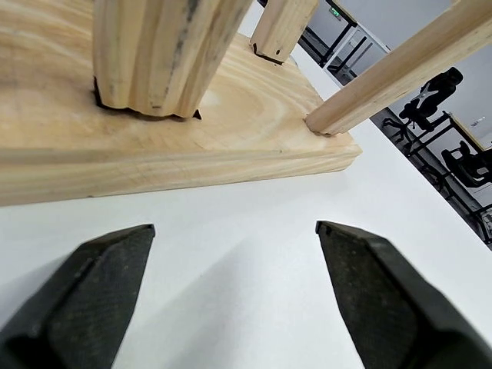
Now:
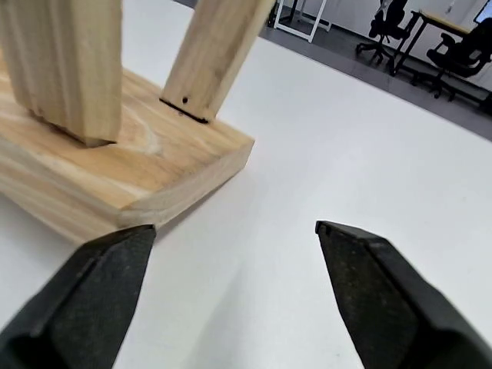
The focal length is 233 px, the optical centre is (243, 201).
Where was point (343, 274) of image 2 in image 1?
on the gripper
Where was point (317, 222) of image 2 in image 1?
on the gripper
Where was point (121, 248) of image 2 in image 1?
on the gripper
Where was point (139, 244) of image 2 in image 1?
on the gripper
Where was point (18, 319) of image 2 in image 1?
on the gripper
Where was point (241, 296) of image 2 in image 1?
out of view
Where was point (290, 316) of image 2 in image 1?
out of view
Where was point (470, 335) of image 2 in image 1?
on the gripper
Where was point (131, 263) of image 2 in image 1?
on the gripper
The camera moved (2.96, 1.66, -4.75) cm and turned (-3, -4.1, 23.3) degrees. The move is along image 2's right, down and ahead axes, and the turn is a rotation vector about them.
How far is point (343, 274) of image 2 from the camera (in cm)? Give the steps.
In image 1: it moves with the camera, so can't triangulate
Depth ~ 7.9 cm
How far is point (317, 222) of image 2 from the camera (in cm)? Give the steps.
In image 1: it moves with the camera, so can't triangulate
Depth ~ 10.2 cm
